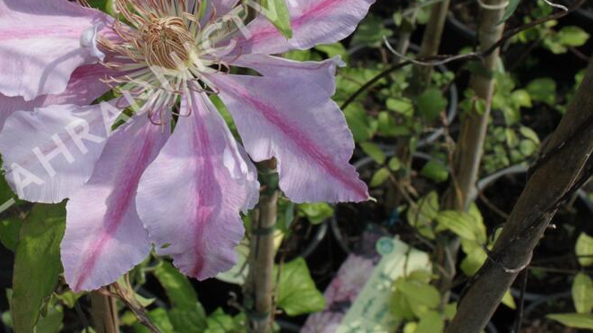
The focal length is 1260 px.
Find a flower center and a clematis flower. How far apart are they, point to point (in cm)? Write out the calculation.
Flower center: at (166, 42), depth ≈ 44.0 cm
Clematis flower: at (159, 90), depth ≈ 43.5 cm
Difference in the image plane ≈ 1.7 cm
Depth difference = 44.0 - 43.5 = 0.5 cm
Total distance = √(difference in the image plane² + depth difference²) = √(1.7² + 0.5²) = 1.8 cm
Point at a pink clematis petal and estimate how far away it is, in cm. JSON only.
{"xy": [196, 192], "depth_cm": 40.1}
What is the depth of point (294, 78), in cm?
40.5
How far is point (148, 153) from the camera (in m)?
0.419
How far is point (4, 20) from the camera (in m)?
0.400
